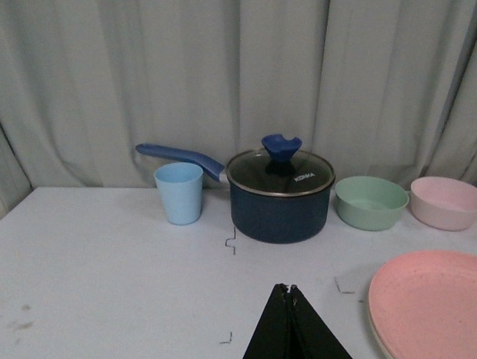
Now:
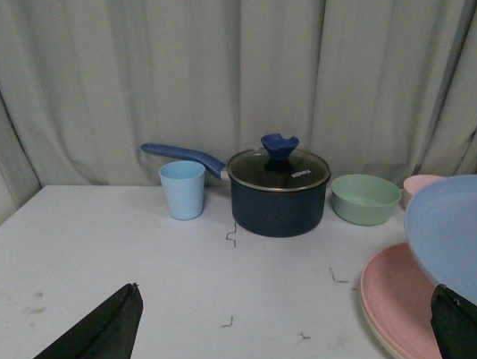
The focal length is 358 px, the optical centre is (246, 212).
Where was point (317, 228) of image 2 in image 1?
[320, 234]
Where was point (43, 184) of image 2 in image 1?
[34, 186]
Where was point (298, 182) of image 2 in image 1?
[301, 186]
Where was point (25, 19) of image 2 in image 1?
[10, 12]
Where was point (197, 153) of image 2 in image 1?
[195, 154]
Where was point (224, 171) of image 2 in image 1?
[223, 173]
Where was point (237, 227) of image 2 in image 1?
[236, 233]
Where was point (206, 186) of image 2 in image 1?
[204, 188]
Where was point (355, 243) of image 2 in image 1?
[361, 251]
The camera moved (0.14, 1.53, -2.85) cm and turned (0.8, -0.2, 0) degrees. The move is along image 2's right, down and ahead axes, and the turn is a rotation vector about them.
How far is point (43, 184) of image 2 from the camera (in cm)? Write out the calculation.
Match in image 1: (34, 186)
Lens distortion: small
Without the rotation = (34, 186) rotated by (-0.8, 0.2, 0) degrees = (36, 191)
Shift in x = 36 - 43 = -7 px, too small to triangulate
Depth ≈ 71.9 cm
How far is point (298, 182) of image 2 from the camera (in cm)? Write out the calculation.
Match in image 1: (301, 186)
Lens distortion: small
Without the rotation = (301, 186) rotated by (-0.8, 0.2, 0) degrees = (302, 191)
Shift in y = 191 - 182 = 9 px, too small to triangulate
Depth ≈ 53.6 cm
